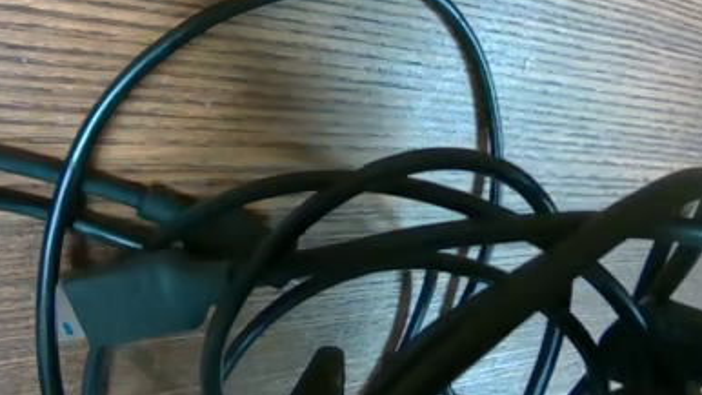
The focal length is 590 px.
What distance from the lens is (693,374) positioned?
0.100 meters

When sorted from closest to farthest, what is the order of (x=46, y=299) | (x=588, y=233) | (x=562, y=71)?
(x=588, y=233) → (x=46, y=299) → (x=562, y=71)

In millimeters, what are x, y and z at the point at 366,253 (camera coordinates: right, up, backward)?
(3, -11, -113)

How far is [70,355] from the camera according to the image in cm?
12.6

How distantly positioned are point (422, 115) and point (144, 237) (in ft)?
0.232

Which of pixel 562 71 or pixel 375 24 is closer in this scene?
pixel 375 24

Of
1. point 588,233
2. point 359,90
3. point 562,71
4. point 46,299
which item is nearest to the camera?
point 588,233

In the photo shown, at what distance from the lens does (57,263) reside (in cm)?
11.3

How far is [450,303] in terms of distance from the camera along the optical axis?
0.173 m

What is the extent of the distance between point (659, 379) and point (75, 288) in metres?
0.108

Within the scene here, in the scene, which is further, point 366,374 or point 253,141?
point 366,374

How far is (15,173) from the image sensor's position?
0.107 m

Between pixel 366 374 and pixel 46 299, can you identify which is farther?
pixel 366 374

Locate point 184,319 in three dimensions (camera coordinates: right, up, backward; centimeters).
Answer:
(-3.3, -2.4, -11.9)

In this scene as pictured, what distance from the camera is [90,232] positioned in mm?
116

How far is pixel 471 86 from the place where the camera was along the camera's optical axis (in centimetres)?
15.0

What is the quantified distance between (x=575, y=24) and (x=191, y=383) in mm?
137

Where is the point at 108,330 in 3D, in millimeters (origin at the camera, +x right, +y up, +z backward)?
(-48, -26, -118)

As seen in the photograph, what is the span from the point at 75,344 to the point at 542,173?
5.18 inches

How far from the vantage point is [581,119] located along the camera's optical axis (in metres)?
0.175

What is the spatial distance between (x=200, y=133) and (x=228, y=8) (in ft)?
0.085

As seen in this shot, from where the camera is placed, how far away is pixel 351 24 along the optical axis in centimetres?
12.8

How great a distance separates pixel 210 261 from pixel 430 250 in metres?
0.045
